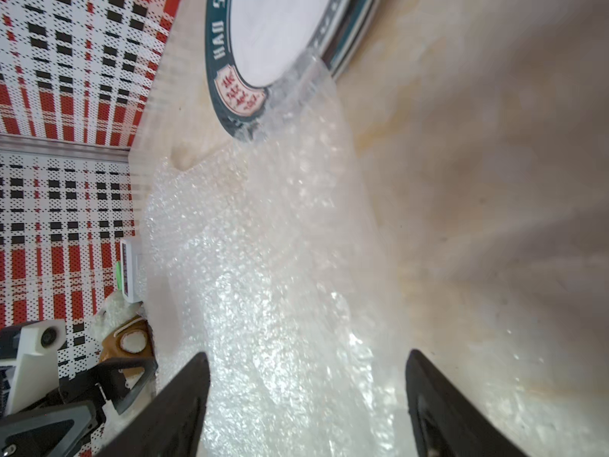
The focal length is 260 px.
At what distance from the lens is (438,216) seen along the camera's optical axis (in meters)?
0.12

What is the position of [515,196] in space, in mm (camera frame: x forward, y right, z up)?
(100, 82, 12)

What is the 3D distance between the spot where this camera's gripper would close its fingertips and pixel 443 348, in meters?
0.07

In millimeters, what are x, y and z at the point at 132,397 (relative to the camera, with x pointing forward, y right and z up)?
(334, -225, -206)

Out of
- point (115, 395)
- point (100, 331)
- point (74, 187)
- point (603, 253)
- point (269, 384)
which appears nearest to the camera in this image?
point (603, 253)

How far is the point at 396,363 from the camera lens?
141 millimetres

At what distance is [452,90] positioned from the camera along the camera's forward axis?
0.11m

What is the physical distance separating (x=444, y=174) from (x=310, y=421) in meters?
0.18

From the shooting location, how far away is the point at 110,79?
55.0 cm

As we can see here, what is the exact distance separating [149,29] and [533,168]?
62.0cm

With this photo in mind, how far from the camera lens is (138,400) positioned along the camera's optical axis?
372 millimetres

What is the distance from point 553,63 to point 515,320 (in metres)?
0.09

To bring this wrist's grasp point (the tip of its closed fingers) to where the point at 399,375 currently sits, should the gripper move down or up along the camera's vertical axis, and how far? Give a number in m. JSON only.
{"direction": "down", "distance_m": 0.025}

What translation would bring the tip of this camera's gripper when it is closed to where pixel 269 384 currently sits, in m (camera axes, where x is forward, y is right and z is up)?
(0.124, -0.029, -0.075)

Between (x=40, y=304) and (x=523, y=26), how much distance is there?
0.95m

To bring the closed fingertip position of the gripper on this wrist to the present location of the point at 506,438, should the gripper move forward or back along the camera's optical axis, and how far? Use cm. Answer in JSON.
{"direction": "back", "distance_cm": 3.8}

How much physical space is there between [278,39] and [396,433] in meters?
0.25

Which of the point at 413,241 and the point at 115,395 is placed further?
the point at 115,395

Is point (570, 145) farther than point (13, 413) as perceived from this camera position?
No

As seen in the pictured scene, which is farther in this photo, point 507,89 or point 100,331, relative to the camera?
point 100,331

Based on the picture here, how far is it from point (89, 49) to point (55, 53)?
58mm

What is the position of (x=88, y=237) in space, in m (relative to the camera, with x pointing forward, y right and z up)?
(0.720, -0.615, -0.024)

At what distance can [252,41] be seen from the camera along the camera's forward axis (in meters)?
0.21

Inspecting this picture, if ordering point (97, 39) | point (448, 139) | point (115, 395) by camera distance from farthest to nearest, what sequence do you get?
point (97, 39), point (115, 395), point (448, 139)

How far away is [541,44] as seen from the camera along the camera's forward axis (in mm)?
93

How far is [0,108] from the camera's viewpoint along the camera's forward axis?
1.814 feet

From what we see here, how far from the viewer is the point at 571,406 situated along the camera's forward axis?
0.305 feet
